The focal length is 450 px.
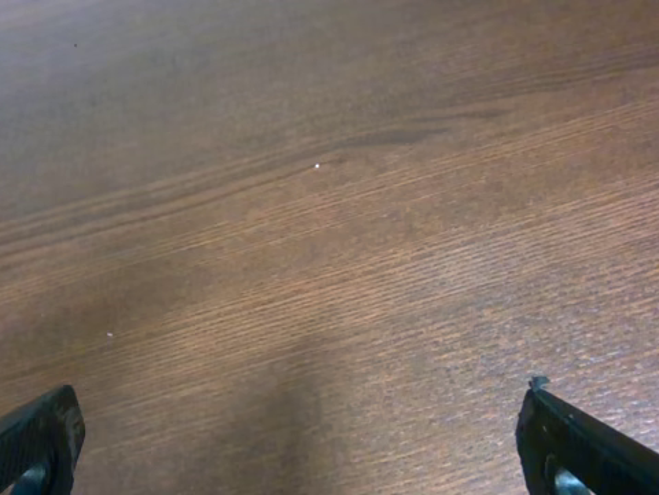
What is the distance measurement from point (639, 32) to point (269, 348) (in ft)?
1.007

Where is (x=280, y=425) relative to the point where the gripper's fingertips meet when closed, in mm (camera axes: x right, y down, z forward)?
(-14, 40, 91)

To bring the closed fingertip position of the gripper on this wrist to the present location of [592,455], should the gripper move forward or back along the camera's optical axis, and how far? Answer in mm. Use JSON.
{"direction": "back", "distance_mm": 20}

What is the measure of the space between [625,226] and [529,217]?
0.043 meters

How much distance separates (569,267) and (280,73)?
218 mm

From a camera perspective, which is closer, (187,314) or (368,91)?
(187,314)

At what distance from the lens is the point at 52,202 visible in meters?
0.264

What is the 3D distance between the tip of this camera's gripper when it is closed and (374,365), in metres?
0.106

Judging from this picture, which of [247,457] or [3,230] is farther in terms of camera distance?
[3,230]

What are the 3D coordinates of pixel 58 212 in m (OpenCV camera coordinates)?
(-0.165, -0.021, 0.260)

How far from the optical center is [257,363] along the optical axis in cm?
20.1

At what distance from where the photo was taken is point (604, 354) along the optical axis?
191 mm

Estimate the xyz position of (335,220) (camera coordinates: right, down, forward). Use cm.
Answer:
(0.3, -1.4, 23.9)

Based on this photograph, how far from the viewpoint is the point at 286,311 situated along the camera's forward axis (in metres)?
0.213

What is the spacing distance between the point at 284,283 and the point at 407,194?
0.270ft

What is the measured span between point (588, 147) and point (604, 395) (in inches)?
5.31

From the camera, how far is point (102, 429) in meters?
0.190

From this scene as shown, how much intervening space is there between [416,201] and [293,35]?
179 millimetres

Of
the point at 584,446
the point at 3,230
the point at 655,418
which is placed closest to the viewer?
the point at 584,446

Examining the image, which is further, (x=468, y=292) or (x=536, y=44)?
(x=536, y=44)

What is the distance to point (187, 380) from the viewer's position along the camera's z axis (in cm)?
19.9

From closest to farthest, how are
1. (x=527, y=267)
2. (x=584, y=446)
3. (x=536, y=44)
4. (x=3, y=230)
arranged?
1. (x=584, y=446)
2. (x=527, y=267)
3. (x=3, y=230)
4. (x=536, y=44)

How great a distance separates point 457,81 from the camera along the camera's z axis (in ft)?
0.945

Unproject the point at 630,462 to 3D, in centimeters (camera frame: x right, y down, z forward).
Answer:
(4.4, 3.1, 6.7)

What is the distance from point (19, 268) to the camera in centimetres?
24.0

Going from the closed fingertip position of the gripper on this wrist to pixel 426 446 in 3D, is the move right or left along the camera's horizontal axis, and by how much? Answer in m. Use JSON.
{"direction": "right", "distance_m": 0.044}

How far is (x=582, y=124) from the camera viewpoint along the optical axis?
259mm
